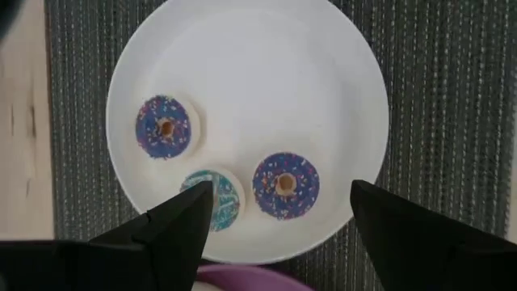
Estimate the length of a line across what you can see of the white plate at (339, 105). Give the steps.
True size ≈ 19.6 cm
Edges: (106, 131), (388, 131)
Apparent size = 388 - 106 = 282 px
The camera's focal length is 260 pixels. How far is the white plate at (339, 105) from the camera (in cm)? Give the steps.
Distance from the camera = focal length * true size / apparent size = 260 * 19.6 / 282 = 18.1 cm
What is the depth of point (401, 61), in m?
0.185
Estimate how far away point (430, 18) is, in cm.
18.0
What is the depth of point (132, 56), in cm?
18.9
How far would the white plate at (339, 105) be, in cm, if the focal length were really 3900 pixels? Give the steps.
Distance from the camera = focal length * true size / apparent size = 3900 * 19.6 / 282 = 271.1 cm
